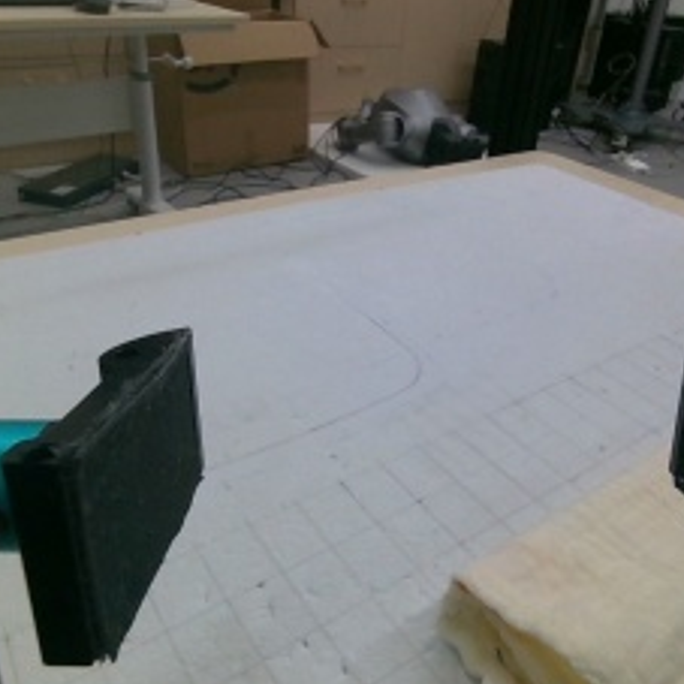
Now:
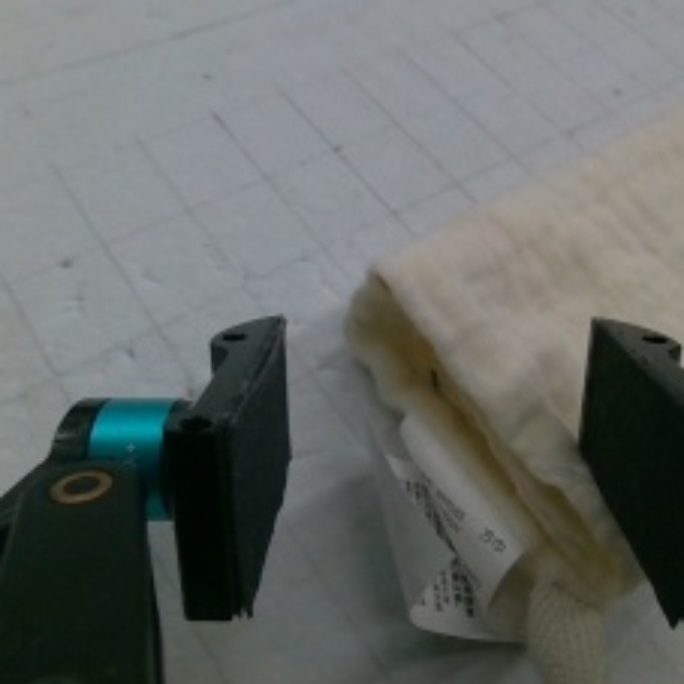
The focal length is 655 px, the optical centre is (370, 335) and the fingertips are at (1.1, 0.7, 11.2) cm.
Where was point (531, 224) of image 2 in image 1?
[547, 546]
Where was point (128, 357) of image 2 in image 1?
[303, 646]
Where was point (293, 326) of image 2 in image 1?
[405, 624]
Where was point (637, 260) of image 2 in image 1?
[618, 563]
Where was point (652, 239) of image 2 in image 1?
[627, 551]
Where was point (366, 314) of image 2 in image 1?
[452, 610]
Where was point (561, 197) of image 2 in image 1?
[566, 528]
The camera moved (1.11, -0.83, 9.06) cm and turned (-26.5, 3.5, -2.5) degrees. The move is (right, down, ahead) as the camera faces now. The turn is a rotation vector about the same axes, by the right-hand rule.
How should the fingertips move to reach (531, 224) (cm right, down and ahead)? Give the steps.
Same point in image 1: (547, 546)
Lens distortion: small
With the camera's turn undone = (547, 546) rotated by (26.5, -3.5, 2.5) degrees = (496, 241)
Disparity in x = 496 − 531 = -35 px
Pixels from centre = 496 − 370 = 126 px
Depth = (focal length × move right − pixels from centre × move ahead) / disparity = (655 × 1.11 − 126 × 9.06) / (-35) = (727.05 − 1141.56) / (-35) = -414.51 / (-35) = 11.8 cm
Right of the camera = (x − centre x) × depth / focal length = (531 − 370) × 11.8 / 655 = 2.9 cm
Down from the camera = (y − centre y) × depth / focal length = (224 − 335) × 11.8 / 655 = -2.0 cm
Offset = (right, down, depth) − fingertips = (2.9, -2.0, 11.8) − (1.1, 0.7, 11.2) = (1.8, -2.7, 0.6) cm
Between the fingers? no
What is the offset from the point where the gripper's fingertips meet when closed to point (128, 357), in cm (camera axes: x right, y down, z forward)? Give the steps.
Same point in image 1: (303, 646)
Lens distortion: small
With the camera's turn undone = (303, 646) rotated by (26.5, -3.5, 2.5) degrees = (264, 320)
Disparity in x = 264 − 128 = 136 px
Pixels from centre = 264 − 370 = -106 px
Depth = (focal length × move right − pixels from centre × move ahead) / disparity = (655 × 1.11 − (-106) × 9.06) / 136 = (727.05 − (-960.36)) / 136 = 1687.41 / 136 = 12.4 cm
Right of the camera = (x − centre x) × depth / focal length = (128 − 370) × 12.4 / 655 = -4.6 cm
Down from the camera = (y − centre y) × depth / focal length = (357 − 335) × 12.4 / 655 = 0.4 cm
Offset = (right, down, depth) − fingertips = (-4.6, 0.4, 12.4) − (1.1, 0.7, 11.2) = (-5.7, -0.3, 1.2) cm
Between the fingers? no
